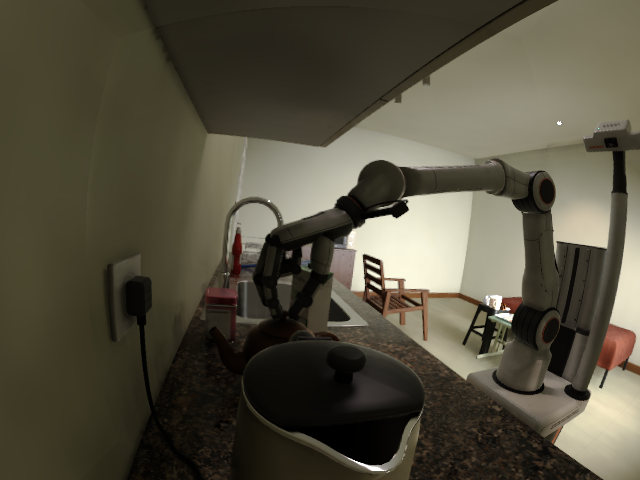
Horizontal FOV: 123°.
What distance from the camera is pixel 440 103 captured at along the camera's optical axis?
9.820ft

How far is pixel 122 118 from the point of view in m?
0.230

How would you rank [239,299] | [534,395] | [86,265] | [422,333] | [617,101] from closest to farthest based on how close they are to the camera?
[86,265] < [534,395] < [239,299] < [617,101] < [422,333]

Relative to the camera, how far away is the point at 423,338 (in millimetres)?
3073

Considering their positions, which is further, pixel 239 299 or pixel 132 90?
pixel 239 299

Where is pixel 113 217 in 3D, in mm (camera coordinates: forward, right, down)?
(249, -207, -23)

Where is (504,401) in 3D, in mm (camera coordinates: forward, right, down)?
(574, 465, 407)

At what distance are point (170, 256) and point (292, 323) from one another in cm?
25.6

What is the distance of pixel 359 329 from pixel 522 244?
4286 millimetres

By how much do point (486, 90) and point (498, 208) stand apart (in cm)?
266.0

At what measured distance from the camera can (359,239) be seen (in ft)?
15.298

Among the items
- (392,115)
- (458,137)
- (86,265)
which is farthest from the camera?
(458,137)

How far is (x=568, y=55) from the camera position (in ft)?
4.497

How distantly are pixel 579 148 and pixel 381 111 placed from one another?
112.77 inches

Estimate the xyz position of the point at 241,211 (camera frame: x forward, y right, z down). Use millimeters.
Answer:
(4190, -1133, -411)

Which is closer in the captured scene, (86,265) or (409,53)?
(86,265)

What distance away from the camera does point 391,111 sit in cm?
355.0

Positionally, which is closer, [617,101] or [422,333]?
[617,101]

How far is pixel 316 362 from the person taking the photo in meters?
0.183

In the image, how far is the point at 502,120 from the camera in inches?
117.89

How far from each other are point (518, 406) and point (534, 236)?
1.377ft

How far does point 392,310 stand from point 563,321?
2263mm

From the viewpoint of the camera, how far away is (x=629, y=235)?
2.122m
